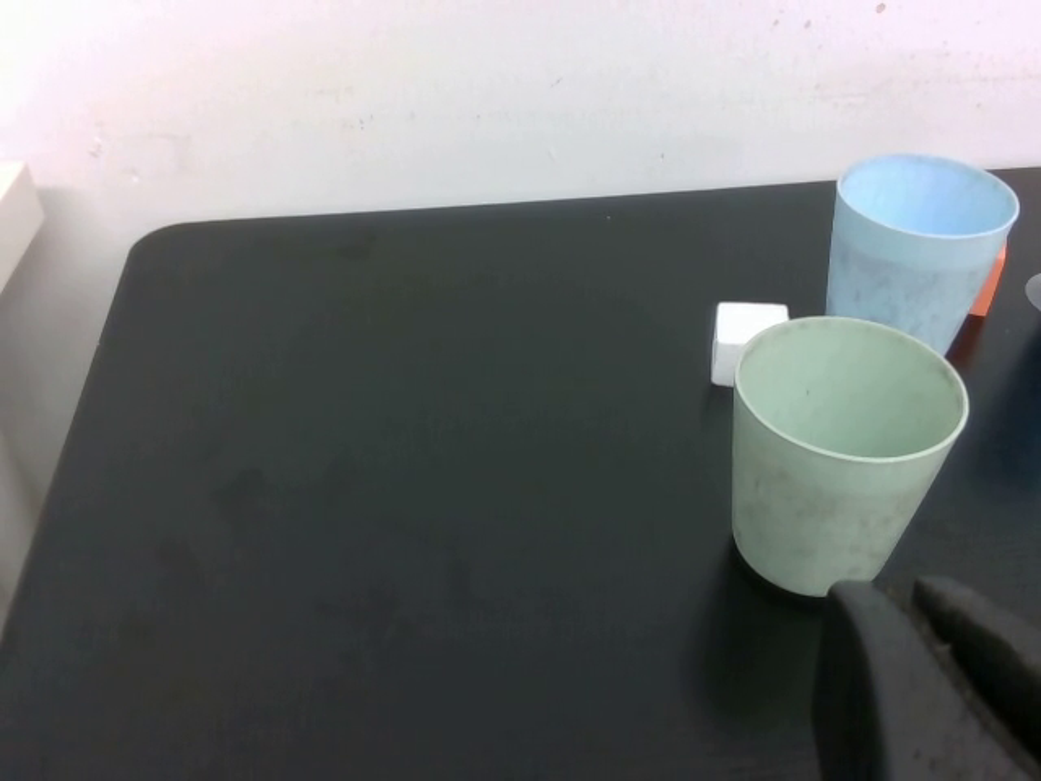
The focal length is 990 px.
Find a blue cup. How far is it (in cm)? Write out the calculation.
Position in the image: (934, 204)
Endpoints: (835, 218), (990, 271)
Span in pixels = sqrt((990 - 835)**2 + (271 - 218)**2) = 164 px
Real span ~ 7.2 cm
Distance from the camera = focal length * real span / span in pixels = 990 * 7.2 / 164 = 43.5 cm
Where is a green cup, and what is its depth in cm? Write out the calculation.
Position in the image: (851, 414)
Endpoints: (752, 567), (889, 327)
Span in pixels = sqrt((889 - 752)**2 + (567 - 327)**2) = 276 px
Real span ~ 10.5 cm
Distance from the camera = focal length * real span / span in pixels = 990 * 10.5 / 276 = 37.7 cm
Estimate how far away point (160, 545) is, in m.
0.41
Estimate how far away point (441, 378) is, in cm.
49.6
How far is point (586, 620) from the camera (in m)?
0.38
